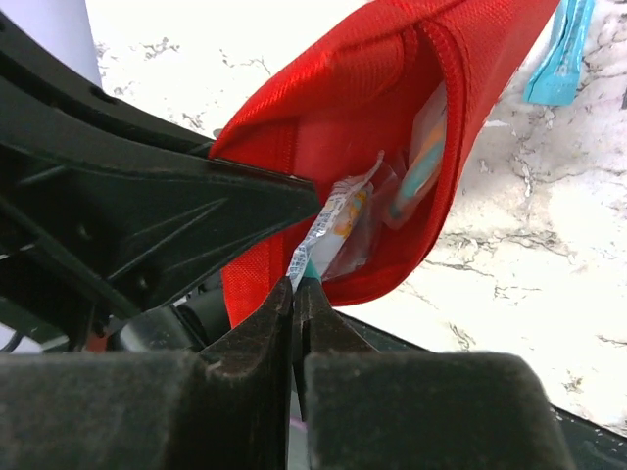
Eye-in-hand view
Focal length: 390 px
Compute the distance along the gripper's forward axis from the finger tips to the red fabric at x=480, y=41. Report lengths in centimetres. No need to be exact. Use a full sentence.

For the fingertips to be even with the red fabric at x=480, y=41, the arm must advance 2 centimetres.

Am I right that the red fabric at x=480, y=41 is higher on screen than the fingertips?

Yes.

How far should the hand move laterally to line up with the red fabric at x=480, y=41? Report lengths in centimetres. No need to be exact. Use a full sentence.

The arm's lateral step to align the jaws with the red fabric at x=480, y=41 is 5 centimetres right.

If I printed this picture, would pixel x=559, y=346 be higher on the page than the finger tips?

No.

